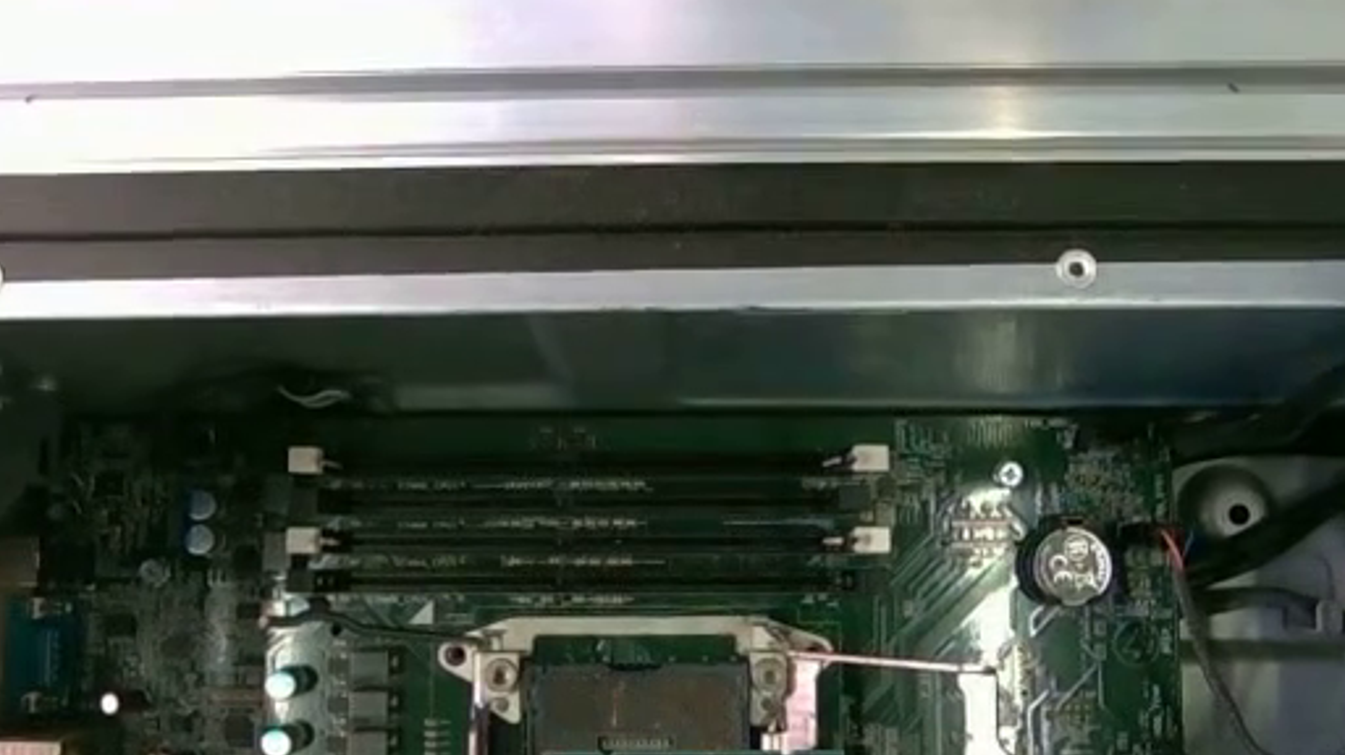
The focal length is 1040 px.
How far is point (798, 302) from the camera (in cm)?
12.9
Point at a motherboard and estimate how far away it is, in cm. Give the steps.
Pixel: (310, 643)
Edge pixels: (6, 741), (1179, 691)
Apparent span = √((1179 − 6)² + (741 − 691)²) = 1174 px
Actual span ≈ 29.5 cm
Distance = focal length × actual span / apparent span = 1040 × 29.5 / 1174 = 26.1 cm
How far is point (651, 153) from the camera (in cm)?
30.3
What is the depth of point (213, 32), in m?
0.308
